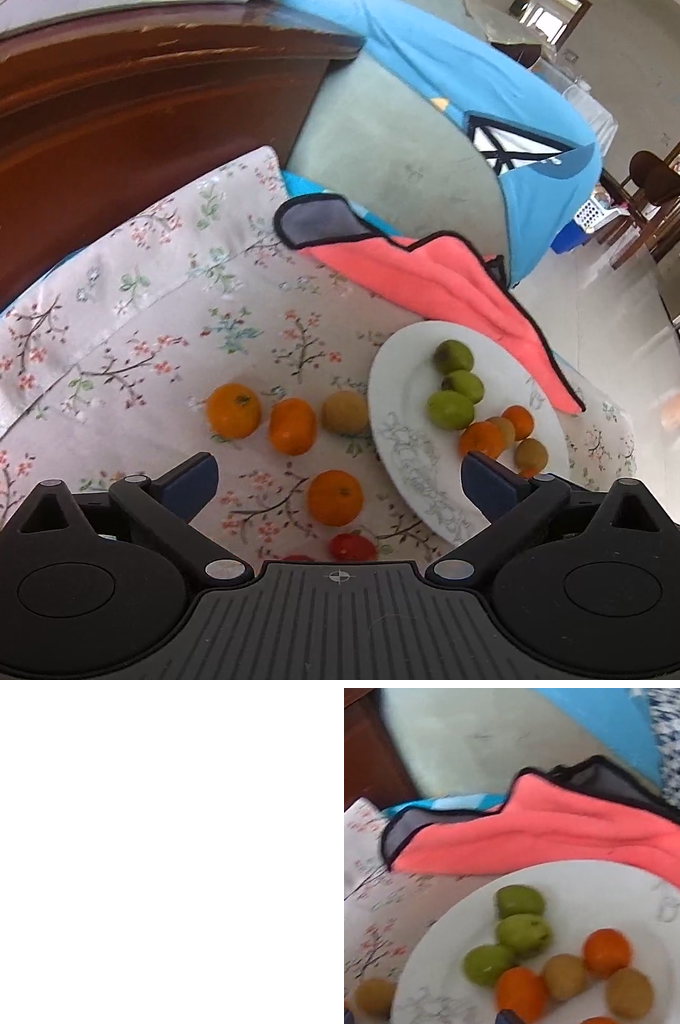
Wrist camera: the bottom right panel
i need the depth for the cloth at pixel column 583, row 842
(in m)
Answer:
Approximately 0.324 metres.
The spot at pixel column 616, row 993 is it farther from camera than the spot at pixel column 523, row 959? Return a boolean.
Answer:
False
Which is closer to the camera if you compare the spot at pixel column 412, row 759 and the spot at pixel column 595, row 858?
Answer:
The spot at pixel column 595, row 858.
